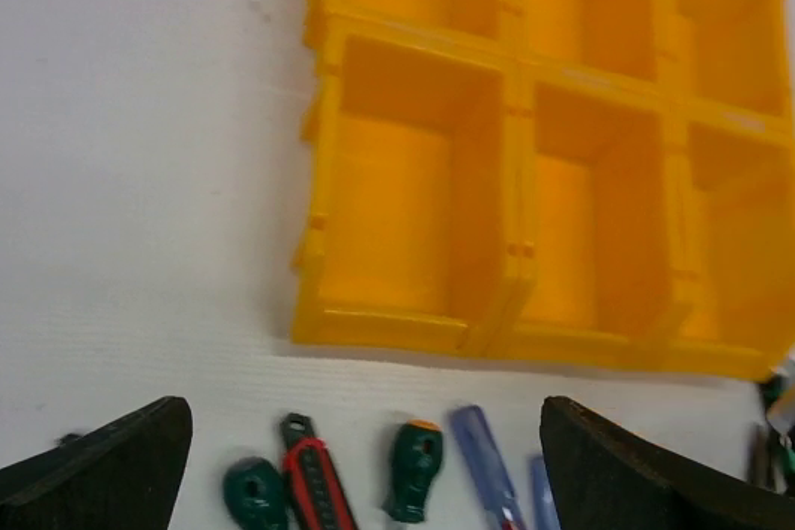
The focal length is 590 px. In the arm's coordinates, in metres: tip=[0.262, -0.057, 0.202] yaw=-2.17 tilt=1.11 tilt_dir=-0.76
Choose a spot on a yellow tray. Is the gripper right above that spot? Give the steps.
Yellow tray: pixel (556, 163)
Where the gripper would land: (271, 438)
Error right in the image ~ 0.205 m
Error up in the image ~ 0.207 m
Image right, in the arm's axes = (cos(yaw), sin(yaw)) = (cos(-2.17), sin(-2.17)) = (-0.564, -0.826)
Image up, in the arm's axes = (-sin(yaw), cos(yaw)) = (0.826, -0.564)
Move = error right * image right + error up * image up = 0.205 * (-0.564, -0.826) + 0.207 * (0.826, -0.564) = (0.055, -0.286) m
Goal = tip + move = (0.262, -0.057) + (0.055, -0.286) = (0.317, -0.343) m
Distance to move = sqrt(0.055**2 + (-0.286)**2) = 0.291 m
Lined up (within 0.02 m)? 0.291 >= 0.02, so no
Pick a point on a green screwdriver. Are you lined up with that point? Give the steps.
Green screwdriver: pixel (254, 496)
Where the gripper would land: (271, 438)
Error right in the image ~ -0.011 m
Error up in the image ~ -0.032 m
Image right, in the arm's axes = (cos(yaw), sin(yaw)) = (cos(-2.17), sin(-2.17)) = (-0.564, -0.826)
Image up, in the arm's axes = (-sin(yaw), cos(yaw)) = (0.826, -0.564)
Move = error right * image right + error up * image up = -0.011 * (-0.564, -0.826) + (-0.032) * (0.826, -0.564) = (-0.020, 0.027) m
Goal = tip + move = (0.262, -0.057) + (-0.020, 0.027) = (0.242, -0.030) m
Distance to move = sqrt((-0.020)**2 + 0.027**2) = 0.034 m
Lined up (within 0.02 m)? 0.034 >= 0.02, so no
